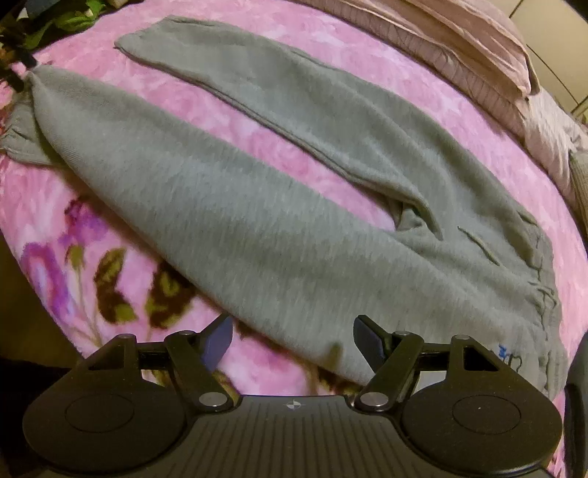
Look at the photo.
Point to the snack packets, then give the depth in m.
I don't see the snack packets anywhere in the frame.
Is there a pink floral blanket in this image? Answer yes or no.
yes
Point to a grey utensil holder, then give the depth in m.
I can't tell, because I don't see any grey utensil holder.
